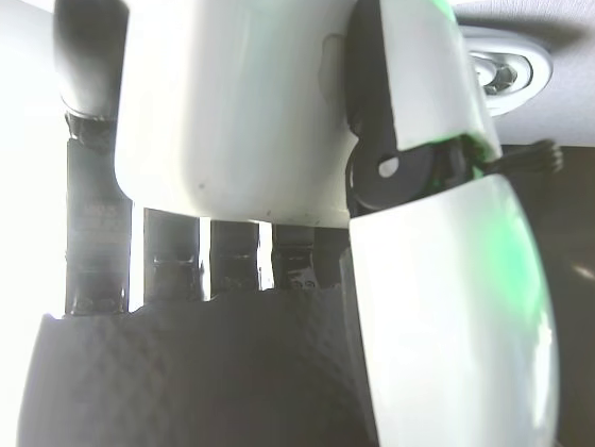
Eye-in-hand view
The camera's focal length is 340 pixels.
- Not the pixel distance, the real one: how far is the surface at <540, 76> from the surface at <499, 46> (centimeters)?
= 4.2
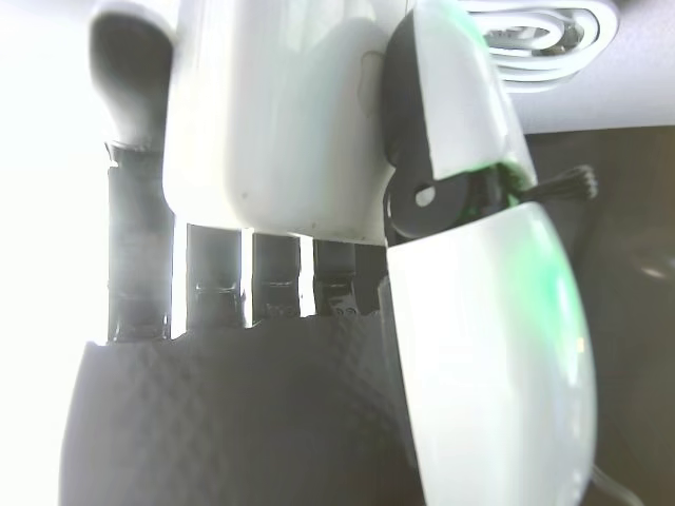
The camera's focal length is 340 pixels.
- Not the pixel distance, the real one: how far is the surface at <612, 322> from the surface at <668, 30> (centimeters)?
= 48.9
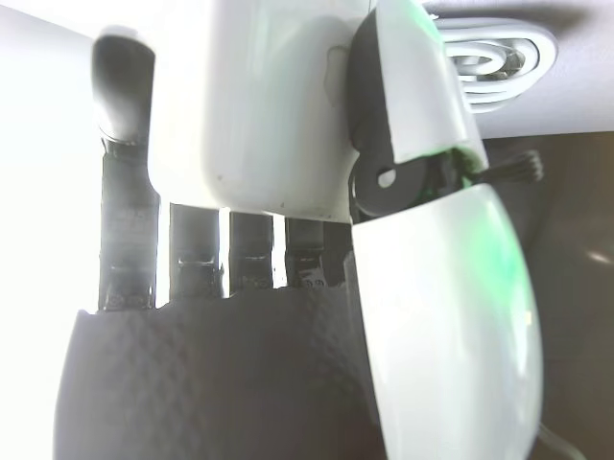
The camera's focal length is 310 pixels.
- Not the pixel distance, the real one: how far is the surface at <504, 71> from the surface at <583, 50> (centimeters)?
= 9.0
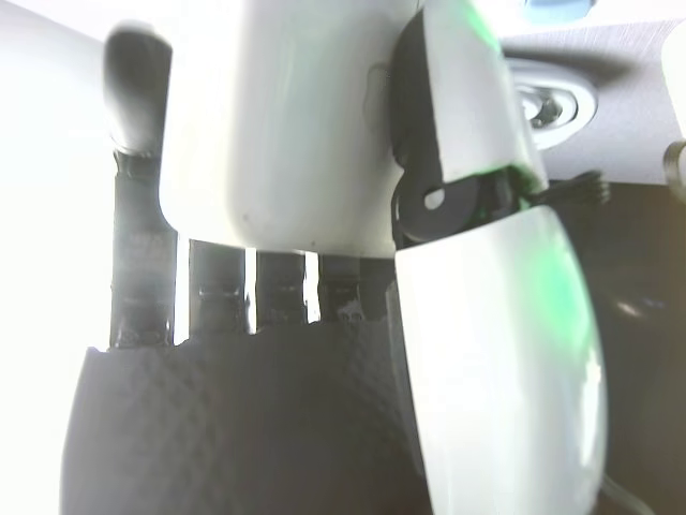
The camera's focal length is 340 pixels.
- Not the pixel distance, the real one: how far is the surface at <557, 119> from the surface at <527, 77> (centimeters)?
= 5.1
